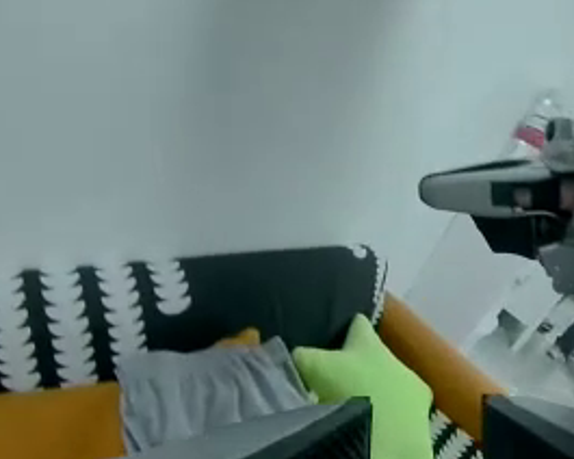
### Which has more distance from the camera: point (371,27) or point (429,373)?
The more distant is point (429,373).

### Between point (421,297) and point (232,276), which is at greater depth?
Point (421,297) is further.

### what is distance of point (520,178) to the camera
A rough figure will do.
Its depth is about 178 mm.

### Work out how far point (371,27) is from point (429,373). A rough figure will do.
701 mm or so.

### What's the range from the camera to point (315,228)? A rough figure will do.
Roughly 632 mm.

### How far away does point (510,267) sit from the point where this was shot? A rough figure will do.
The depth is 817 mm.

